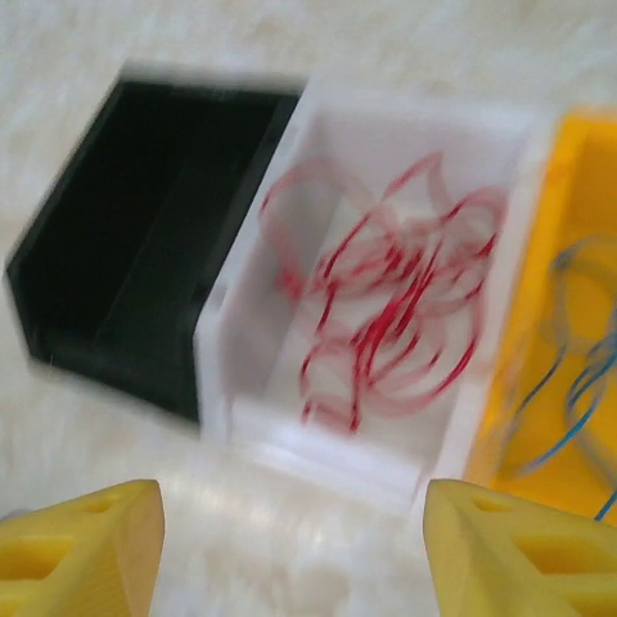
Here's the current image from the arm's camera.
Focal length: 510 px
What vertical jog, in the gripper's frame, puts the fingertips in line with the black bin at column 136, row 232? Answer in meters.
The gripper's vertical error to the black bin at column 136, row 232, expressed in its own frame, is 0.024 metres down.
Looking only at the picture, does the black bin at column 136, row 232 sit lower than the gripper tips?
No.
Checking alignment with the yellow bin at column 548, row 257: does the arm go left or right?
To grasp the yellow bin at column 548, row 257, the jaws have to slide right.
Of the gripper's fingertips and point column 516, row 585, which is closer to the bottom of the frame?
Point column 516, row 585 is nearer the bottom of the frame than the gripper's fingertips.
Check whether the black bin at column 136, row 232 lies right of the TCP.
No
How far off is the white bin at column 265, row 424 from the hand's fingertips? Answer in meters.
The gap from the gripper tips to the white bin at column 265, row 424 is around 0.140 metres.
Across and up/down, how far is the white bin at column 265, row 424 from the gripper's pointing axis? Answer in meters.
The alignment correction needed for the white bin at column 265, row 424 in the gripper frame is 0.012 metres left and 0.074 metres down.
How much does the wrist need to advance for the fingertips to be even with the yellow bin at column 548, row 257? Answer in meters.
To be level with the yellow bin at column 548, row 257, the gripper must still advance 0.113 metres.
